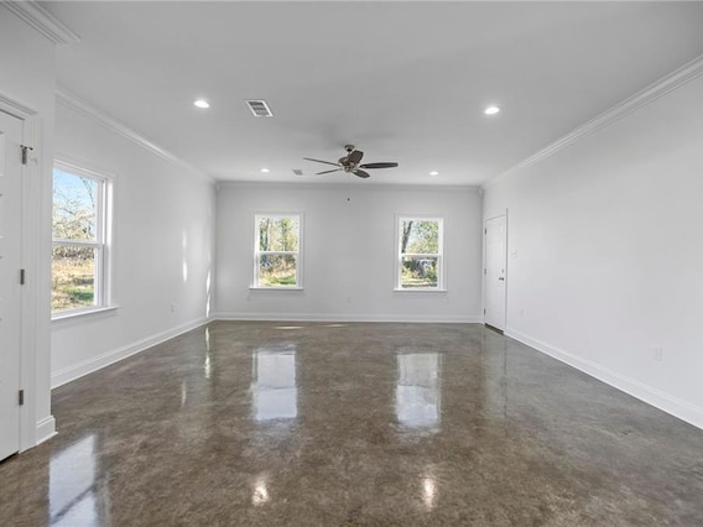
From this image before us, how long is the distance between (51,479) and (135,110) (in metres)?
3.37

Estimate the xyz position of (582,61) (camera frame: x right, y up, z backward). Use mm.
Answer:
(1780, 1560, -2646)

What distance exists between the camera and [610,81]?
294cm

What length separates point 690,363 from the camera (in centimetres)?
272

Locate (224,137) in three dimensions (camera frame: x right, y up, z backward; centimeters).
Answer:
(-162, 161, -451)

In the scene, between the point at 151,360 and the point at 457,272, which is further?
the point at 457,272

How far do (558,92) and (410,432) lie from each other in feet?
10.5

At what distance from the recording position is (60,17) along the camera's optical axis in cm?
235

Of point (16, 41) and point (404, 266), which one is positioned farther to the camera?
point (404, 266)

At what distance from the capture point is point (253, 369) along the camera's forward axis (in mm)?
3975

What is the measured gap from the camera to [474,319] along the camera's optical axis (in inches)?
283

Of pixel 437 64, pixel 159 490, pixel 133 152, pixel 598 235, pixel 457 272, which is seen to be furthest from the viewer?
pixel 457 272

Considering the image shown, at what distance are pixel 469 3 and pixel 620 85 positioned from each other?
1.90m

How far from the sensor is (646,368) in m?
3.13

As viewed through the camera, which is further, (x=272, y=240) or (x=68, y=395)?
(x=272, y=240)

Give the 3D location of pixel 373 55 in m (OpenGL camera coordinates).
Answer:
(0.17, 1.57, -2.63)

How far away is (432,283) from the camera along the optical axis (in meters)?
7.31

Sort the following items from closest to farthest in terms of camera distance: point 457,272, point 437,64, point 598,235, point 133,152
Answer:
point 437,64 → point 598,235 → point 133,152 → point 457,272

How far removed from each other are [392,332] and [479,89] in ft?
13.5

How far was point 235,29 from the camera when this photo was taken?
7.79 ft

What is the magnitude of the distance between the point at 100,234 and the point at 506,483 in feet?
15.1

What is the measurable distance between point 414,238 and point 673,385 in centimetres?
493

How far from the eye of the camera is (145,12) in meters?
2.25
